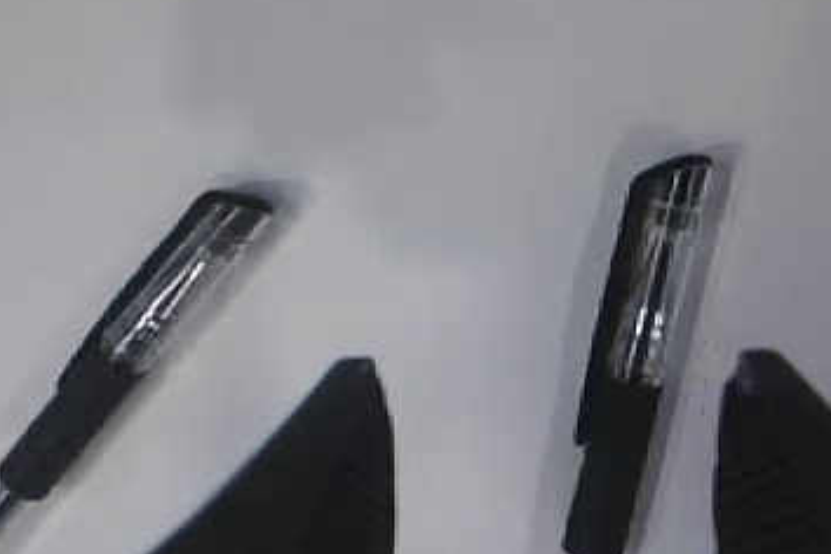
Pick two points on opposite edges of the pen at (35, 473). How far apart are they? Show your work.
Real size ≈ 1.0 cm
Edge pixels: (7, 451), (53, 488)
Apparent size = √((53 − 7)² + (488 − 451)²) = 59 px
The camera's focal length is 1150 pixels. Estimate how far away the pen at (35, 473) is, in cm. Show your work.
Distance from the camera = focal length × real size / apparent size = 1150 × 1.0 / 59 = 19.5 cm
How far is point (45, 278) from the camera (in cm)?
21.7
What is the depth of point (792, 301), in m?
0.19
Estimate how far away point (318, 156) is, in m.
0.21
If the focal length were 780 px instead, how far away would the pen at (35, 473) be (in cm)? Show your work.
Distance from the camera = focal length × real size / apparent size = 780 × 1.0 / 59 = 13.2 cm
